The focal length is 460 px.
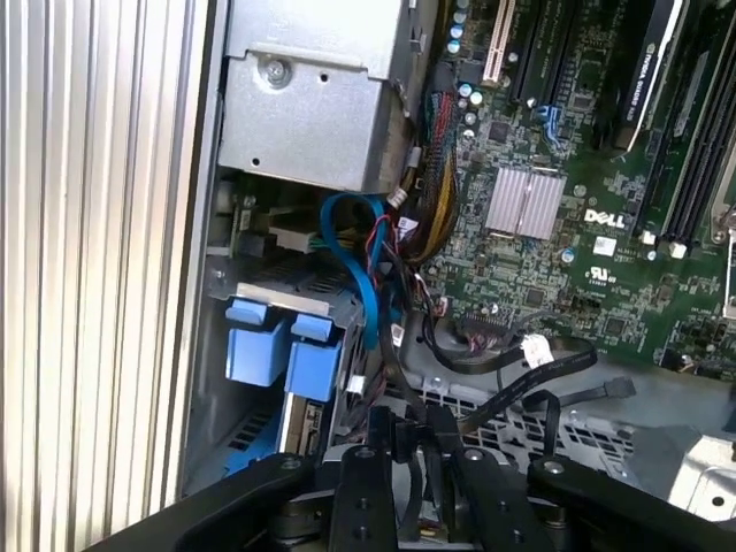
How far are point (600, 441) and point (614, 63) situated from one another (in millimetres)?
254

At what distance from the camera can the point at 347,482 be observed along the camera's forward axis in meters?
0.099

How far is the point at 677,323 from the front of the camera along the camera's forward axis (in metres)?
0.308

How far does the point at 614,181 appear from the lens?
295mm

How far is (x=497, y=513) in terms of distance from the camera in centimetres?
8.5

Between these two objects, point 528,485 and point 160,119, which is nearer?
point 528,485

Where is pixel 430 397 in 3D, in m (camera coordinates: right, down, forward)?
(0.046, 0.087, 0.342)

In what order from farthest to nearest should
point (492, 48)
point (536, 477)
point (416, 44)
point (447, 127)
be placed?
point (492, 48) > point (447, 127) > point (416, 44) > point (536, 477)

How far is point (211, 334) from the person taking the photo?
0.229m

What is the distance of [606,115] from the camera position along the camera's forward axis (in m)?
0.251

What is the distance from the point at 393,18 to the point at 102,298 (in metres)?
0.168

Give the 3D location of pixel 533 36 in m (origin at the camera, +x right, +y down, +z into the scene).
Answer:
(0.103, -0.154, 0.283)

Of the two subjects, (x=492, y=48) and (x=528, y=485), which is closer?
(x=528, y=485)

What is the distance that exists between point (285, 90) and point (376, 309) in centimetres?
11.9

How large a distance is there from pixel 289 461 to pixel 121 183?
0.466ft

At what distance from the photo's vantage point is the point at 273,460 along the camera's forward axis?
108 millimetres

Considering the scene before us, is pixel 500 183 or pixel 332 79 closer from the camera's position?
pixel 332 79

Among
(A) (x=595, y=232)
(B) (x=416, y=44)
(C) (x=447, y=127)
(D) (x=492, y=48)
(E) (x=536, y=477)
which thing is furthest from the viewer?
(A) (x=595, y=232)

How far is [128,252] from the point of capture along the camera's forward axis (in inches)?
7.61

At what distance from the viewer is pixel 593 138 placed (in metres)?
0.265

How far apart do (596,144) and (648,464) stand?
195 millimetres

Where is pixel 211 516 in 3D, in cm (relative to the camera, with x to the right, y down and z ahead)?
(-3.0, 4.5, 8.6)

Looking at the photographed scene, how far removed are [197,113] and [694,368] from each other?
1.125 feet
